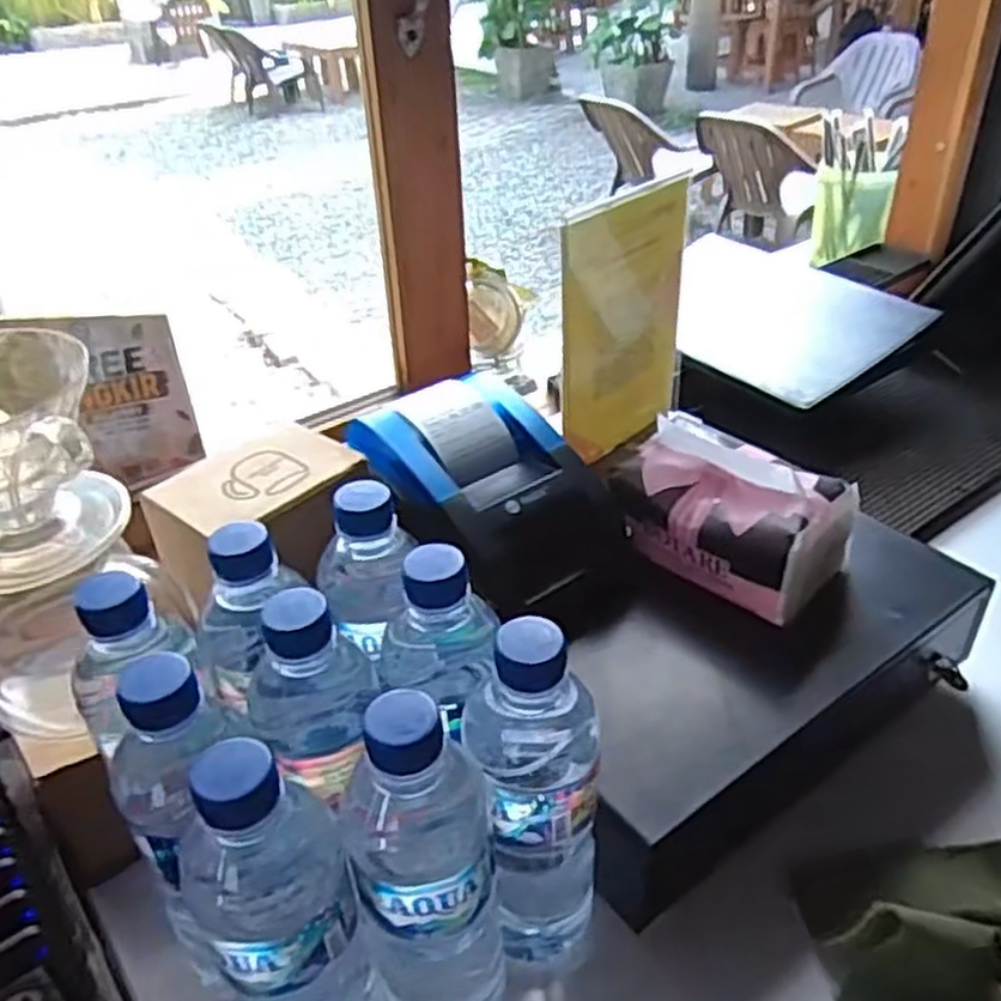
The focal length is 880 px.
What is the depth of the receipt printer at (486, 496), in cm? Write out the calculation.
Edges: (429, 386), (611, 588)
Real size ≈ 18.4 cm
Size in pixels = √((611 − 429)² + (588 − 386)²) = 272 px
Distance = focal length × real size ÷ size in pixels = 880 × 18.4 ÷ 272 = 59.5 cm
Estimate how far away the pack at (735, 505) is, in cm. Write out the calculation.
Edges: (611, 468), (842, 566)
Real size ≈ 17.0 cm
Size in pixels = √((842 − 611)² + (566 − 468)²) = 251 px
Distance = focal length × real size ÷ size in pixels = 880 × 17.0 ÷ 251 = 59.6 cm
